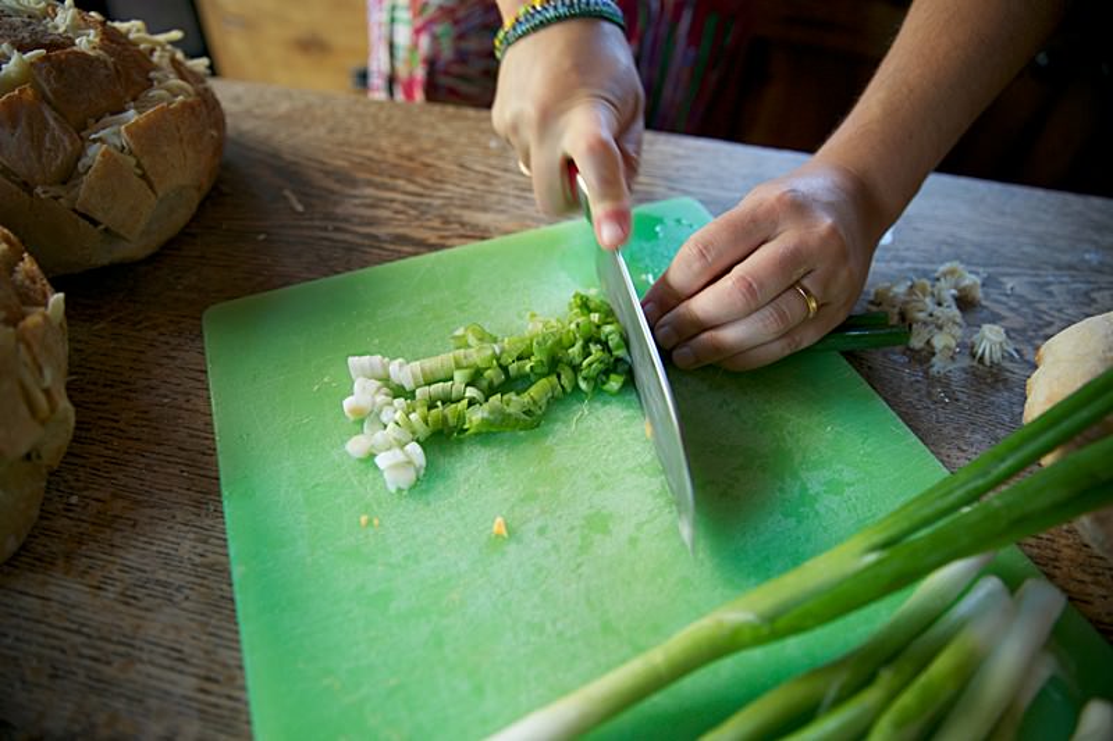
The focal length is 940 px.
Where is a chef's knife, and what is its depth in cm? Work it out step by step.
Location: (647, 376)
Edges: (578, 173), (689, 548)
Span in pixels = √((689 − 578)² + (548 − 173)²) = 391 px
Actual span ≈ 18.0 cm
Distance = focal length × actual span ÷ span in pixels = 940 × 18.0 ÷ 391 = 43.3 cm
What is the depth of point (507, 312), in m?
0.511
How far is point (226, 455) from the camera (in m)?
0.434
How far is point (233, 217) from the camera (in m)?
0.568
